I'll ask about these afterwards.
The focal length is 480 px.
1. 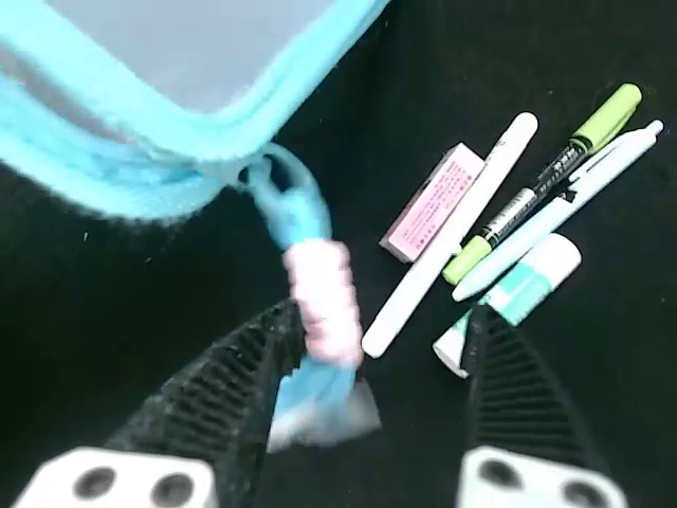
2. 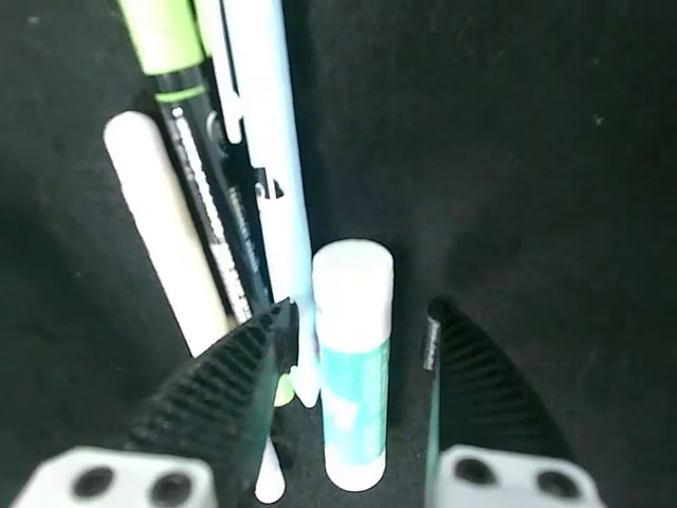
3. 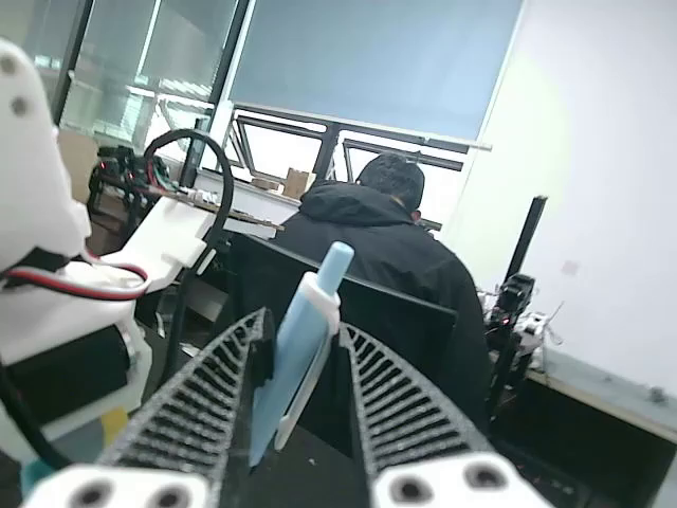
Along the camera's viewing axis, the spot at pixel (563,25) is 206.0 centimetres out.
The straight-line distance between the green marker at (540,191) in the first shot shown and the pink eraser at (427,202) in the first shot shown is 6.1 centimetres.
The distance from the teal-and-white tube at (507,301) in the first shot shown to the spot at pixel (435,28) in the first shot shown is 14.1 centimetres.
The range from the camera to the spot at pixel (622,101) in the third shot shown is 189.0 centimetres.
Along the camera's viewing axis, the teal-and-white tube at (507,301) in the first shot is 22.4 centimetres out.
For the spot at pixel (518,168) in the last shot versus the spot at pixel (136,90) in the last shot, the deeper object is the spot at pixel (136,90) in the last shot.
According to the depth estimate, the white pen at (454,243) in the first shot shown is 23.2 centimetres from the camera.
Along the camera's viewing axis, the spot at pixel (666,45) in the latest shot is 181.2 centimetres out.
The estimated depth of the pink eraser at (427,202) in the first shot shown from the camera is 22.5 centimetres.
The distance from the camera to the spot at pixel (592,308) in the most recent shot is 186.7 centimetres.
